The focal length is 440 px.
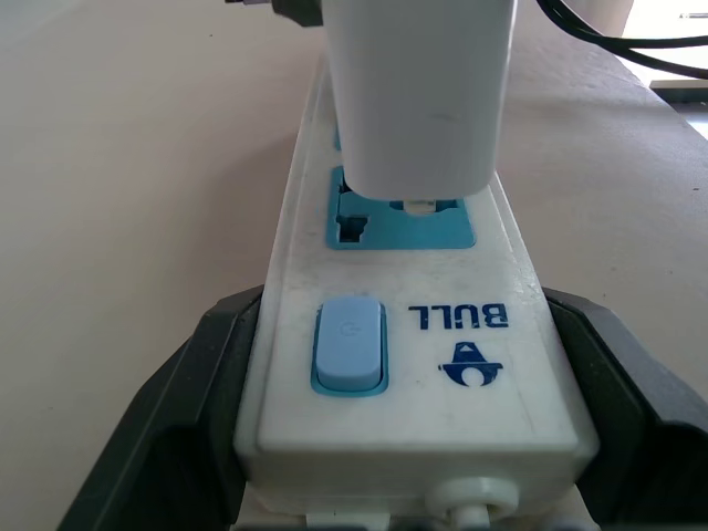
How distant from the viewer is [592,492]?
0.069 meters

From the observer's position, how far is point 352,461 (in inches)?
2.63

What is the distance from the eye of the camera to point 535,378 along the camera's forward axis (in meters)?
0.072

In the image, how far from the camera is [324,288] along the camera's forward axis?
3.48 inches

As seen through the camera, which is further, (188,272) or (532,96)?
(532,96)

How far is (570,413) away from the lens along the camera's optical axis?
0.068 m

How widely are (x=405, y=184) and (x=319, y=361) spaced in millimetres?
38

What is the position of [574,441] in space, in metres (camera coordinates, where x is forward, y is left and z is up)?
(0.065, -0.033, -0.026)

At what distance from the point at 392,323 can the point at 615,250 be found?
98mm

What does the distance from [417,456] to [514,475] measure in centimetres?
1.7

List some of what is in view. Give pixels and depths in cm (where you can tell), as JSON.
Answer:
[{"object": "socket", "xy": [404, 216]}, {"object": "strip", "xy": [408, 366], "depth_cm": 7.5}, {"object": "blue switch", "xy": [350, 345], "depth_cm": 7.5}, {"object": "charger", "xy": [419, 95], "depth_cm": 7.0}]

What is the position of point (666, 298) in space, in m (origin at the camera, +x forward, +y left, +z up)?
(0.126, -0.091, -0.009)

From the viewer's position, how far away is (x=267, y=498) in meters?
0.075

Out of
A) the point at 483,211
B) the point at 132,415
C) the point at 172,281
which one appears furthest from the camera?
the point at 172,281

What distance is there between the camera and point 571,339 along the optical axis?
0.078 meters

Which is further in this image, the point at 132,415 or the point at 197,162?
the point at 197,162

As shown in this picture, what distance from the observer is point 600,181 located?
166mm

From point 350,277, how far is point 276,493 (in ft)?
0.139
